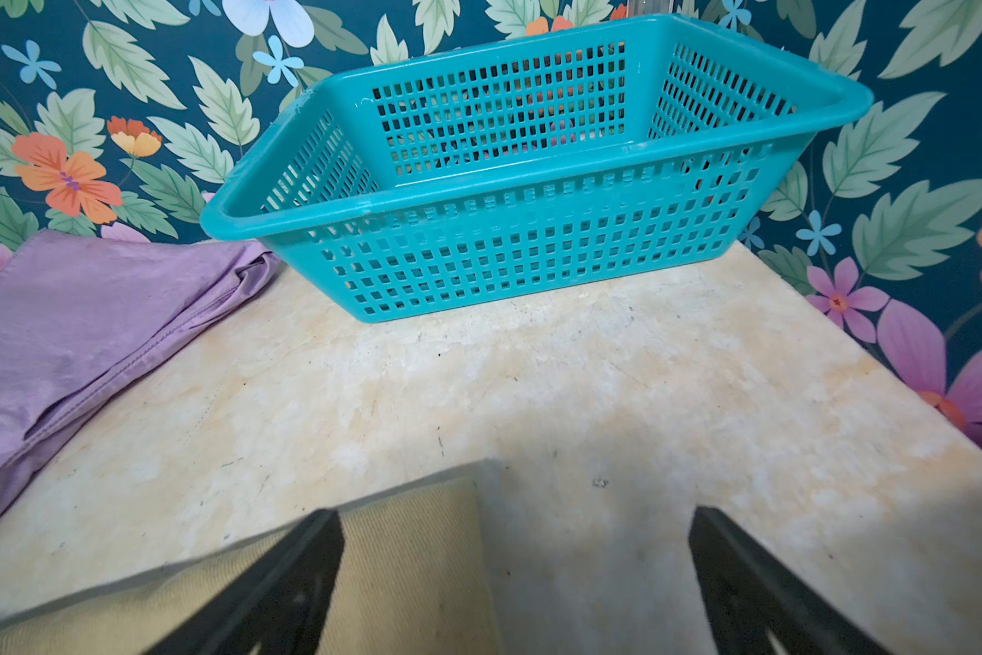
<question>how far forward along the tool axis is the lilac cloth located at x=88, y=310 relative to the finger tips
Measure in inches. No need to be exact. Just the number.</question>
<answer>9</answer>
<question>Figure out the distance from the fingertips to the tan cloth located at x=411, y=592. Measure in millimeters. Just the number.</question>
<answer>78</answer>
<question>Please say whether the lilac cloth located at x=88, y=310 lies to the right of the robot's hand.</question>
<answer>no</answer>
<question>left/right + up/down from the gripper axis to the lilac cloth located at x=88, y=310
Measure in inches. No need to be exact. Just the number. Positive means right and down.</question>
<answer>[-14, 2]</answer>
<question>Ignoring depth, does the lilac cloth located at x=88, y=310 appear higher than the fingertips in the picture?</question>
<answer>yes</answer>
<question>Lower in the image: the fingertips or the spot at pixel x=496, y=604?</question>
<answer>the spot at pixel x=496, y=604</answer>
